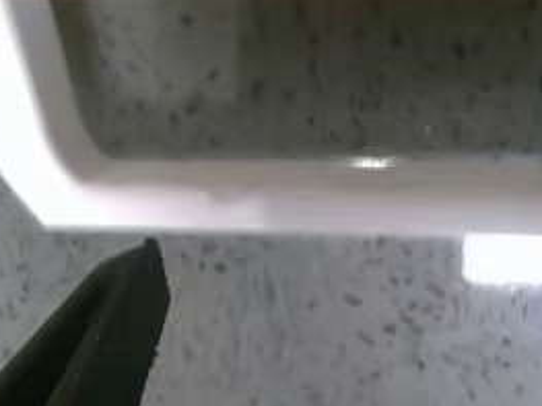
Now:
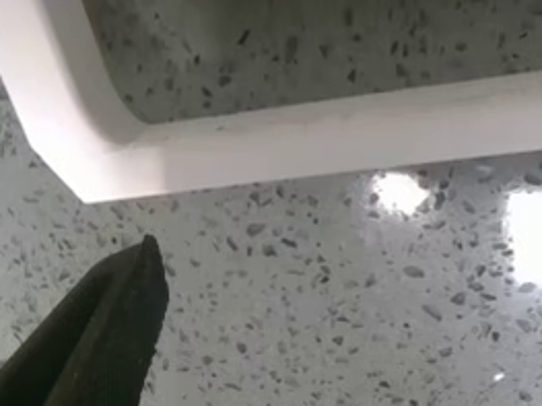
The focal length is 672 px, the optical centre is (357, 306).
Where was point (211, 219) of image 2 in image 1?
[168, 236]
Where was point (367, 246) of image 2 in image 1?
[311, 273]
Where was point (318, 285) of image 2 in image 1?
[263, 302]
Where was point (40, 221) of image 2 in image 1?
[3, 216]
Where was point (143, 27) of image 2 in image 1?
[119, 53]
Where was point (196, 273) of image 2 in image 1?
hidden
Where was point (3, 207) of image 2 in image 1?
out of view
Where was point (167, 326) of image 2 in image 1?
hidden
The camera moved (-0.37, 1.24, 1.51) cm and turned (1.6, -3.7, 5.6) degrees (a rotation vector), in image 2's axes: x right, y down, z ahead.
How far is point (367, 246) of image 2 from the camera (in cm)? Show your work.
In image 1: (311, 273)
Lens distortion: small
Without the rotation = (311, 273) rotated by (-1.6, 3.7, -5.6) degrees = (352, 294)
Parallax in y = 294 − 246 = 48 px
Pixels from centre = 294 − 306 = -12 px
Depth = (focal length × move down − pixels from centre × move ahead) / parallax = (672 × 1.24 − (-12) × 1.51) / 48 = (833.28 − (-18.12)) / 48 = 851.4 / 48 = 17.7 cm
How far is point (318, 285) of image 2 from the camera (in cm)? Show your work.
In image 1: (263, 302)
Lens distortion: small
Without the rotation = (263, 302) rotated by (-1.6, 3.7, -5.6) degrees = (308, 328)
Parallax in y = 328 − 285 = 43 px
Pixels from centre = 328 − 306 = 22 px
Depth = (focal length × move down − pixels from centre × move ahead) / parallax = (672 × 1.24 − 22 × 1.51) / 43 = (833.28 − 33.22) / 43 = 800.06 / 43 = 18.6 cm
